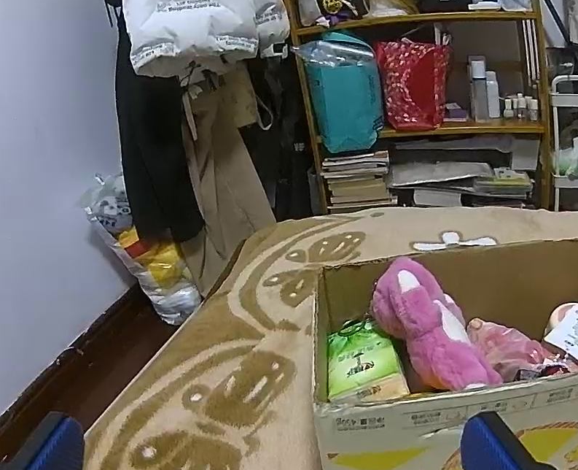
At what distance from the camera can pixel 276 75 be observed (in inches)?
52.84

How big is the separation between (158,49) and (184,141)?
1.085 feet

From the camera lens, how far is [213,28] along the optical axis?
2.890ft

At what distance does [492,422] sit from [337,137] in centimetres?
117.8

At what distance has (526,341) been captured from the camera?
0.989ft

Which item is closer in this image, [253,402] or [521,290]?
[521,290]

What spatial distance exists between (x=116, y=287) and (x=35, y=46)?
77.9 centimetres

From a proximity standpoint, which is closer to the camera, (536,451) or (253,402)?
(536,451)

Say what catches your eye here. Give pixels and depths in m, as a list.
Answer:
- wooden shelf (474,129): 1.168 m
- open cardboard box (434,441): 0.222 m
- pale pink soft toy (506,347): 0.311 m
- green tissue pack (360,369): 0.295 m
- pink plush bear (426,329): 0.274 m

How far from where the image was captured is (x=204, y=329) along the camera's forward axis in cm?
51.1

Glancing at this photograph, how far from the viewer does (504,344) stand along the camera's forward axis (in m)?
0.313

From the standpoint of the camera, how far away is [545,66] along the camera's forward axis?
3.280 feet

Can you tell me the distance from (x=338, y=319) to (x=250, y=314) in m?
0.183

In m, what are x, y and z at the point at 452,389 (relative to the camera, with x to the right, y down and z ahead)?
(0.102, 0.093, 0.253)

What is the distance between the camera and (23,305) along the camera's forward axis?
1010mm

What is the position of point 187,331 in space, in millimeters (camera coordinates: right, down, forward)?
(-121, 114, 519)

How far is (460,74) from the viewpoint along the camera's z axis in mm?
1248
